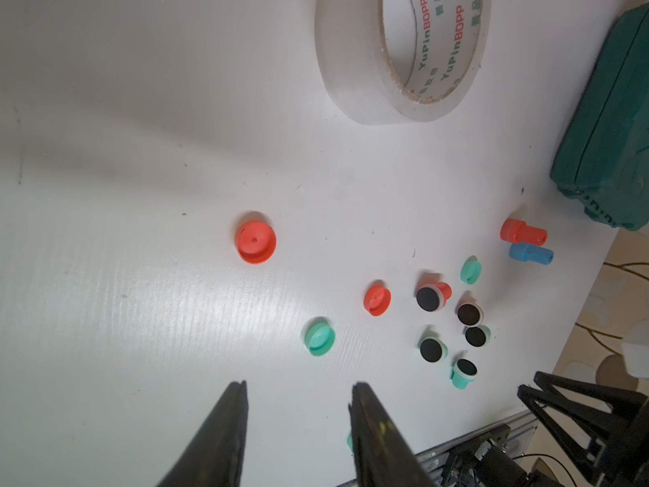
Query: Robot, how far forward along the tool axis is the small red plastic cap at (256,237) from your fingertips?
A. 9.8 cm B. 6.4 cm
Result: A
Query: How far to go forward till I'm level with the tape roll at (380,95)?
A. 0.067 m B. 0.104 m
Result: B
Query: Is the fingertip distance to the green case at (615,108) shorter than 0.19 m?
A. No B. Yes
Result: A
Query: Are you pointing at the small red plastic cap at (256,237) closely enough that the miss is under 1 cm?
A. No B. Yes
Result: A
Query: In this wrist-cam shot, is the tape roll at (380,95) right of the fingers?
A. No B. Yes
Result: B
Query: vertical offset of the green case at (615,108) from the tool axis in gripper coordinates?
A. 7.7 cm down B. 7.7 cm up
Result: B
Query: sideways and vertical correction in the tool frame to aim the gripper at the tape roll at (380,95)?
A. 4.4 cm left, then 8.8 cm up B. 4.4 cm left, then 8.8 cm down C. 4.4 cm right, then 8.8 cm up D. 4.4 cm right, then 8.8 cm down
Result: C
